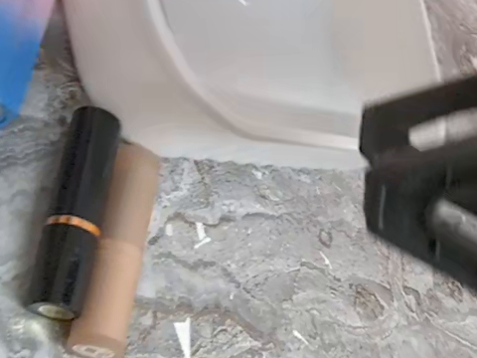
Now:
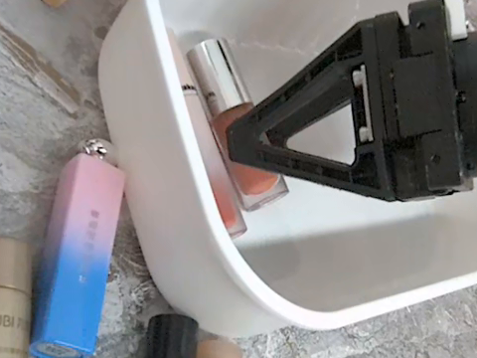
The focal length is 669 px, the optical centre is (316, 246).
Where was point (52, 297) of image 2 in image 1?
out of view
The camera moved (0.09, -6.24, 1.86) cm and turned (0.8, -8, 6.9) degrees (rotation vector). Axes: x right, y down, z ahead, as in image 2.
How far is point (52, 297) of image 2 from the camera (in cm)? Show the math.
Same point in image 1: out of view, so can't triangulate
Estimated depth ≈ 22.1 cm
